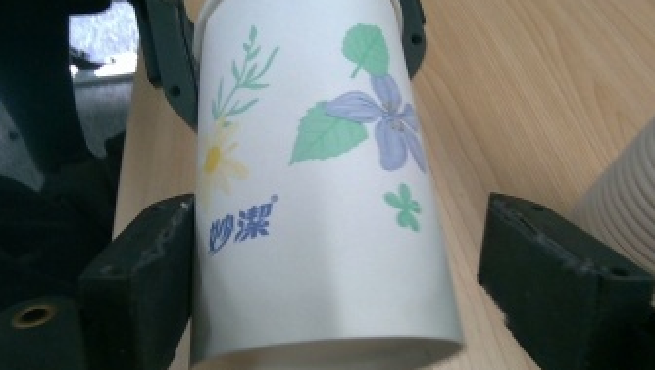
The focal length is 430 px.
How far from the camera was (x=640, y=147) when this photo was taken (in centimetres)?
18.3

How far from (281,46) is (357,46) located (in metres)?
0.016

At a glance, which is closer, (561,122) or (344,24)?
(344,24)

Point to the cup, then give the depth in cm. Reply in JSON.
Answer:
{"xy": [320, 186], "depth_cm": 7.7}

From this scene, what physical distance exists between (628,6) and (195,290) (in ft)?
1.441

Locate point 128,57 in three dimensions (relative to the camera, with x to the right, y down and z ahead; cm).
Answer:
(-60.3, -38.6, 126.1)

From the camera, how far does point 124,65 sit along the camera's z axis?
1243mm

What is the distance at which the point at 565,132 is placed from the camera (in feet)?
0.947

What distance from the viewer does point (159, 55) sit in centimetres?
12.0

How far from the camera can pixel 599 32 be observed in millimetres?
354

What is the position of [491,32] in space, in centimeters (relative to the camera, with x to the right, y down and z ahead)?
(13.1, -12.3, 35.3)

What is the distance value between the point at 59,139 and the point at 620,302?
51.1cm

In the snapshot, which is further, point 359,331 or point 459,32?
point 459,32

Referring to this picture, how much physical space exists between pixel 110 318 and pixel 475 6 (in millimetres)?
391

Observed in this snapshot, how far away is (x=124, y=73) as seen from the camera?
4.033 ft

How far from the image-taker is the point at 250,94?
0.281 ft

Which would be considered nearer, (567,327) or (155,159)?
(567,327)

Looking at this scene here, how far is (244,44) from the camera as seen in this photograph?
0.110 m
